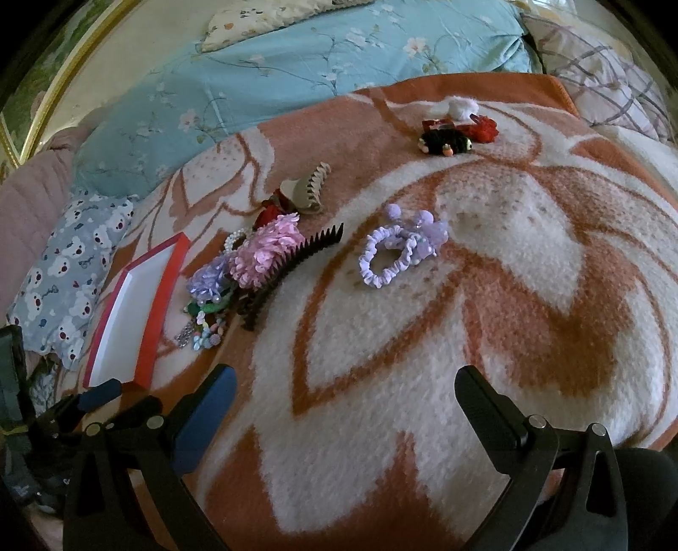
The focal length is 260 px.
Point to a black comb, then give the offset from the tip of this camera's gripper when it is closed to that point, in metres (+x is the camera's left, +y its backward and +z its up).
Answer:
(309, 248), offset (0.033, -0.116, 0.078)

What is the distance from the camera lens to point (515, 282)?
0.511 ft

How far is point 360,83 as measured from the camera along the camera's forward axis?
455mm

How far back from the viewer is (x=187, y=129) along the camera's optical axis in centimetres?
47.4

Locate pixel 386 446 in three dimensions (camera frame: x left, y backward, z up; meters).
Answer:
(-0.025, -0.130, -0.088)

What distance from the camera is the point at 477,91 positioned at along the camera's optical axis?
0.371 m

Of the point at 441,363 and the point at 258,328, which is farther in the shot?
the point at 258,328

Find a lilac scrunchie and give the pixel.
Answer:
(394, 254)

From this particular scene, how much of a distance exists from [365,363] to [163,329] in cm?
30.4

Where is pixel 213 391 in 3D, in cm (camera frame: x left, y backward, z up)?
(4.9, -8.5, -3.8)

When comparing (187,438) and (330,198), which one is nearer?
(187,438)

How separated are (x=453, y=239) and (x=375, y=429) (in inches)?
6.32

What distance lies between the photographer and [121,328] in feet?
1.142

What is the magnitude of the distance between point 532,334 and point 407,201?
18.4 cm

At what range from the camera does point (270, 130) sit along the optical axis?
469 mm

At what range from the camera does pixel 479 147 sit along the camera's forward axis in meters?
0.277

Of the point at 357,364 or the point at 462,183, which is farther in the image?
the point at 462,183

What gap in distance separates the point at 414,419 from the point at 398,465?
2.9cm

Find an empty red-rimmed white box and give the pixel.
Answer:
[140, 305]

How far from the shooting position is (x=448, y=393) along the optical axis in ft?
0.442
